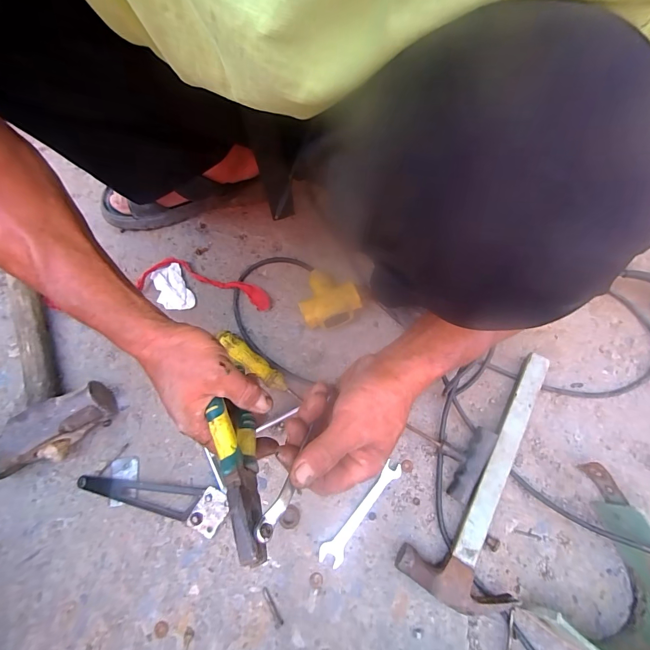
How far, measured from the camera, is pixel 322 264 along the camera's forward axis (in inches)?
21.23

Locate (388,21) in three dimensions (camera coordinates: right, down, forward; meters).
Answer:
(0.027, -0.130, 0.148)

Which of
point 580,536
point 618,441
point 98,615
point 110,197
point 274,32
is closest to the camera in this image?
point 274,32

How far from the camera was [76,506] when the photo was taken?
1.396 feet

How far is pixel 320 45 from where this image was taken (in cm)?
16.9

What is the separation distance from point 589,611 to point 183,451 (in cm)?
52.2

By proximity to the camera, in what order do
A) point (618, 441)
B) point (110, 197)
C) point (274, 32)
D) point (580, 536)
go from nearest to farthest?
point (274, 32) → point (580, 536) → point (618, 441) → point (110, 197)

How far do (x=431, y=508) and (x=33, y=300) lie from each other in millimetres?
604

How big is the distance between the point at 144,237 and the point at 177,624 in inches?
20.65

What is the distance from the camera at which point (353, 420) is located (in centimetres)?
25.9

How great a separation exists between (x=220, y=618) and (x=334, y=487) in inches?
10.37

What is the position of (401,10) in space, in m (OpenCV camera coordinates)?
(0.032, -0.131, 0.144)

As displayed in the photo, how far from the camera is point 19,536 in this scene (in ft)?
1.36

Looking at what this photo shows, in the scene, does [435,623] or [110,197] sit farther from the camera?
[110,197]

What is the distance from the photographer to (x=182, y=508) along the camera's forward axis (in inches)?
16.88

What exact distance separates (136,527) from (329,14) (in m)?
0.52

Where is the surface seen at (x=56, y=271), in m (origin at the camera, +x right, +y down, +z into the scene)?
(-0.208, -0.041, 0.268)

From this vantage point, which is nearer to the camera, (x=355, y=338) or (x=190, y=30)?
(x=190, y=30)

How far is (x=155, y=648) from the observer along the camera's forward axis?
380mm

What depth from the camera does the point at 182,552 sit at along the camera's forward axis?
41.2 centimetres

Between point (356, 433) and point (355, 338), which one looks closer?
point (356, 433)

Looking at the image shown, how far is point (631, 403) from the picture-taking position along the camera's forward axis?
1.593 ft

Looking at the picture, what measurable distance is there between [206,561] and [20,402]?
0.33m
